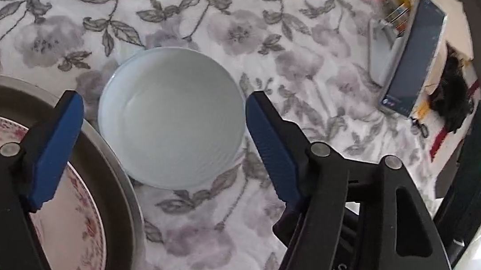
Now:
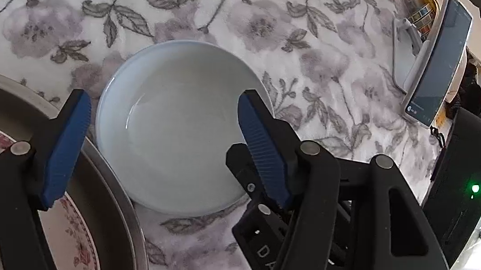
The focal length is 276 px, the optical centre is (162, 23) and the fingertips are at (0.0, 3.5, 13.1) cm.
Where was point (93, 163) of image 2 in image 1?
[98, 148]
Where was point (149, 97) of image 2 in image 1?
[140, 96]
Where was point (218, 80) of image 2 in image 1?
[199, 80]
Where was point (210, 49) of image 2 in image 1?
[191, 54]
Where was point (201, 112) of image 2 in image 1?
[186, 108]
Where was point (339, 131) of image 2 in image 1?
[315, 123]
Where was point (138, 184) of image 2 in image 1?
[137, 167]
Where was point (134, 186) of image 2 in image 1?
[134, 168]
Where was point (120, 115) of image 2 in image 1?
[117, 112]
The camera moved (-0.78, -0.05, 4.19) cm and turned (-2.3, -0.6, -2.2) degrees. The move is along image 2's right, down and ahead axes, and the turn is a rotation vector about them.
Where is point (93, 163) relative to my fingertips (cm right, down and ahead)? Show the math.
Same point in image 1: (98, 148)
Lens distortion: too large to triangulate
Depth ≈ 13.4 cm
Right of the camera ≈ -3.8 cm
Down from the camera ≈ 7.7 cm
From the fingertips = (right, down, depth) - fingertips = (-3.8, 7.7, 13.4) - (0.0, 3.5, 13.1) = (-3.8, 4.2, 0.3) cm
Between the fingers? no
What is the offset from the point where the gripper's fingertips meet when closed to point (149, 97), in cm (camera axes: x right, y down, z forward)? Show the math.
Same point in image 1: (140, 96)
Lens distortion: small
With the camera's turn undone = (140, 96) rotated by (2.3, 0.6, 2.2) degrees = (141, 83)
Parallax in y = 83 - 97 = -14 px
Pixels from centre = 83 - 23 = 60 px
Depth = (focal length × move down - pixels from centre × move ahead) / parallax = (276 × (-0.05) - 60 × 4.19) / (-14) = (-13.8 - 251.4) / (-14) = -265.2 / (-14) = 18.9 cm
Right of the camera = (x - centre x) × depth / focal length = (149 - 162) × 18.9 / 276 = -0.9 cm
Down from the camera = (y - centre y) × depth / focal length = (97 - 23) × 18.9 / 276 = 5.1 cm
From the fingertips = (right, down, depth) - fingertips = (-0.9, 5.1, 18.9) - (0.0, 3.5, 13.1) = (-0.9, 1.6, 5.8) cm
Between the fingers? no
